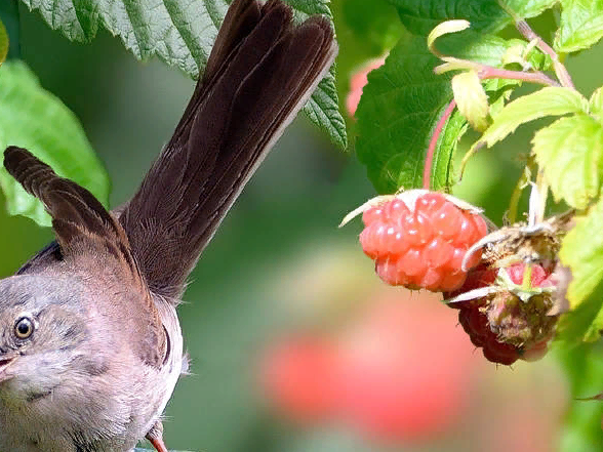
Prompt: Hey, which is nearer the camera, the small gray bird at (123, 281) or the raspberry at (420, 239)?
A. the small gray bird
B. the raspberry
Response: B.

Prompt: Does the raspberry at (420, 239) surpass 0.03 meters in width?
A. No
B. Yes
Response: A.

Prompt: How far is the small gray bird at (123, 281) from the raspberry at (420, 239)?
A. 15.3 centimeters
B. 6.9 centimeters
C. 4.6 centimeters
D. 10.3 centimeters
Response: D.

